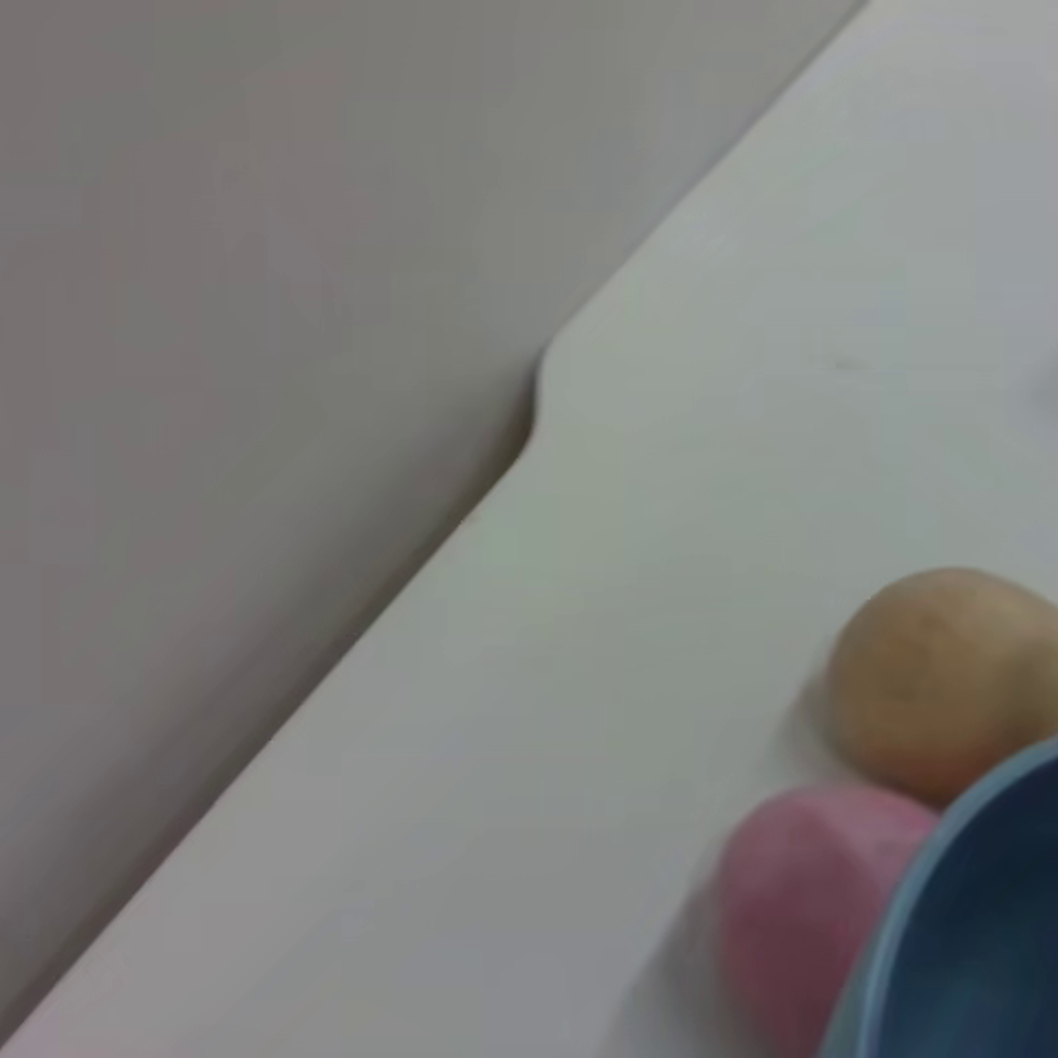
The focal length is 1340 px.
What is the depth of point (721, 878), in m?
0.316
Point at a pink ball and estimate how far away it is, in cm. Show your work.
Location: (814, 865)
Endpoints: (741, 1004), (856, 786)
Size in pixels = √((856 − 741)² + (1004 − 786)²) = 246 px
Real size ≈ 5.6 cm
Distance from the camera = focal length × real size / size in pixels = 1340 × 5.6 / 246 = 30.5 cm
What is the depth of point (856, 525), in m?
0.416
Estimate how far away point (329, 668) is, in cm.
45.6
